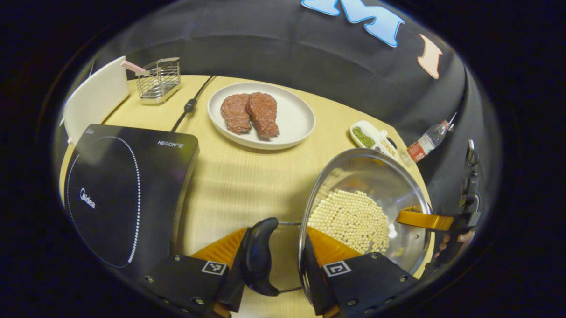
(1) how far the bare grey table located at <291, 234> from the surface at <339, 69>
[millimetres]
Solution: Not in the image.
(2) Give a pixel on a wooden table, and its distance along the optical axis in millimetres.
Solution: <240, 175>, 208 millimetres
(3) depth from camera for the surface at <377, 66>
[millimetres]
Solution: 364
